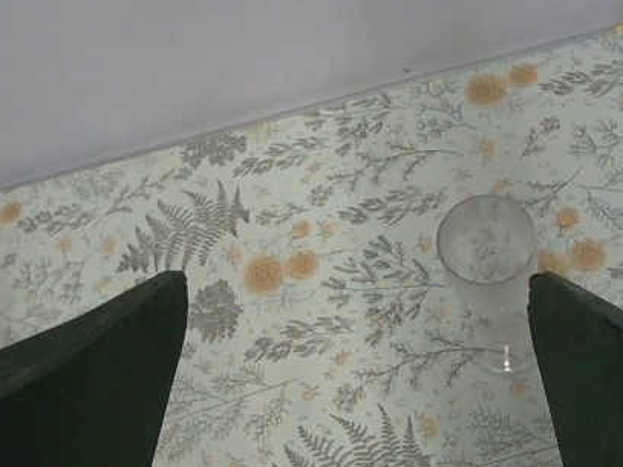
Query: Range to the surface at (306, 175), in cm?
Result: Measured from the camera, the surface at (306, 175) is 63.0 cm away.
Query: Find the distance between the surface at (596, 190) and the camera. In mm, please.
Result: From where the picture was taken, the surface at (596, 190) is about 522 mm away.
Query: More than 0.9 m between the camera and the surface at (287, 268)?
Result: no
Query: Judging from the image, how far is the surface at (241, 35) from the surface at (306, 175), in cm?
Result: In the real scene, the surface at (241, 35) and the surface at (306, 175) are separated by 15.3 cm, point to point.
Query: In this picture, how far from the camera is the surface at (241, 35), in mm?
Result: The surface at (241, 35) has a depth from the camera of 574 mm.
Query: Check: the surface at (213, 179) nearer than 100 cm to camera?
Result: yes
